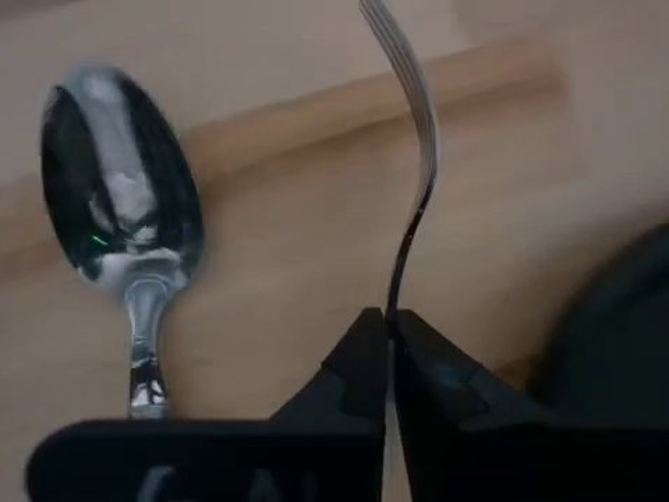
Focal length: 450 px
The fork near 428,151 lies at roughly 13 cm from the camera.
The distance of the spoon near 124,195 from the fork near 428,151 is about 8 cm.
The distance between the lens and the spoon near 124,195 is 11 cm.
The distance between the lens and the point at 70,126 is 11 cm.
